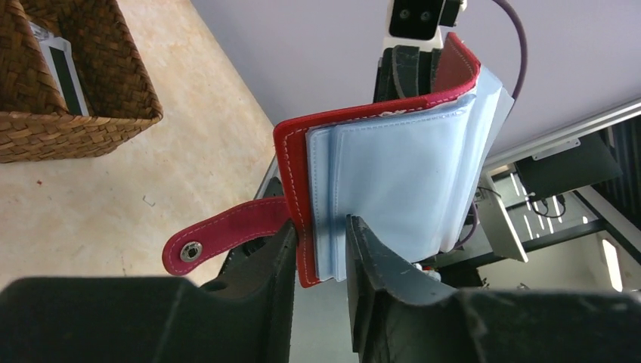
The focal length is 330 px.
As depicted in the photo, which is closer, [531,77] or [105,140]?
[105,140]

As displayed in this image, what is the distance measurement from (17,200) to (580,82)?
0.924 m

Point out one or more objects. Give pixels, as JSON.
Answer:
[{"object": "wicker basket", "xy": [68, 91]}]

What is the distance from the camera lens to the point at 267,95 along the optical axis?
76.3cm

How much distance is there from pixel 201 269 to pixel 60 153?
187mm

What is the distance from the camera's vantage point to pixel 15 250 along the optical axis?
0.235 metres

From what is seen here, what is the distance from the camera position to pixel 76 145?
26.9 centimetres

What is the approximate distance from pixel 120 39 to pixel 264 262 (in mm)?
333

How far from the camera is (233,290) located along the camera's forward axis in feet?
0.219

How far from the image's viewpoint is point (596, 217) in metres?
4.132

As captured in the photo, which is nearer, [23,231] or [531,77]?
[23,231]

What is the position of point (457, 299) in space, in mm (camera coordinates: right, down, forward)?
(13, 12, 33)

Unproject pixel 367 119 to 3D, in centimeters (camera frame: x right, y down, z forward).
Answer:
(1.6, -2.3, 12.3)

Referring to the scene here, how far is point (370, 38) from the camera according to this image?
676mm

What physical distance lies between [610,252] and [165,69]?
5.106 metres

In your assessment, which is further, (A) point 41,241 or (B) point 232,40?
(B) point 232,40

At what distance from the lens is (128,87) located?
32.1 centimetres

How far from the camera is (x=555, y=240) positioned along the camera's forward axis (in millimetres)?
4222
